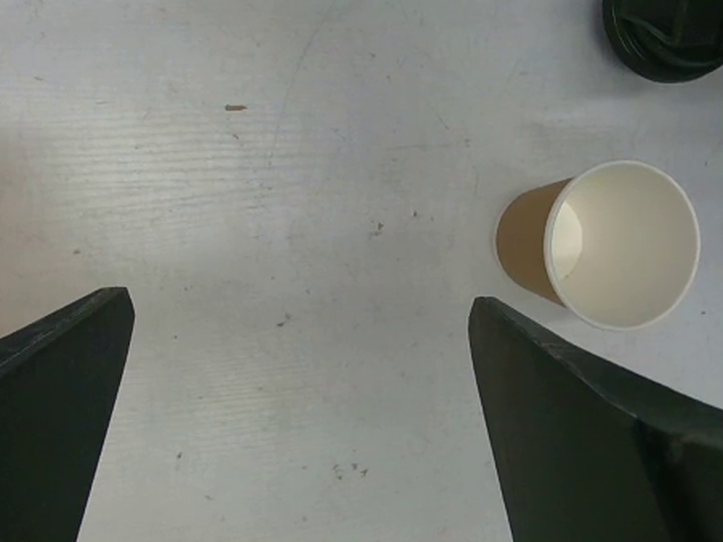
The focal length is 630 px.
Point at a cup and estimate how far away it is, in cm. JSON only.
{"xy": [601, 241], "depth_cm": 40.3}
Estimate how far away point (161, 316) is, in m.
0.370
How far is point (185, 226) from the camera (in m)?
0.371
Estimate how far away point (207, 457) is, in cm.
37.7
